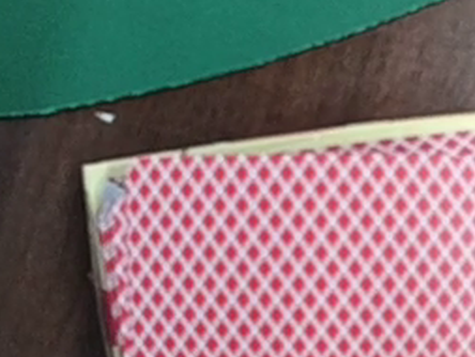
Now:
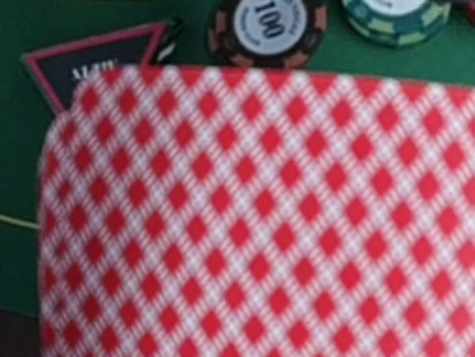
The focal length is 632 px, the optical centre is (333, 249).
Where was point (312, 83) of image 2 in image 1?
moved
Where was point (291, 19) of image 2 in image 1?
out of view
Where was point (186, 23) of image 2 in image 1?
out of view
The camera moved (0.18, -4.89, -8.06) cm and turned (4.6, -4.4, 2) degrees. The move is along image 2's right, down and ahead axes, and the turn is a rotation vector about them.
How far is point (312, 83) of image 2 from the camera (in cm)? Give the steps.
Same point in image 1: it moved, so can't triangulate
Depth ≈ 5.3 cm
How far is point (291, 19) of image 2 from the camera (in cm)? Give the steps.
Same point in image 1: out of view, so can't triangulate
Depth ≈ 21.3 cm
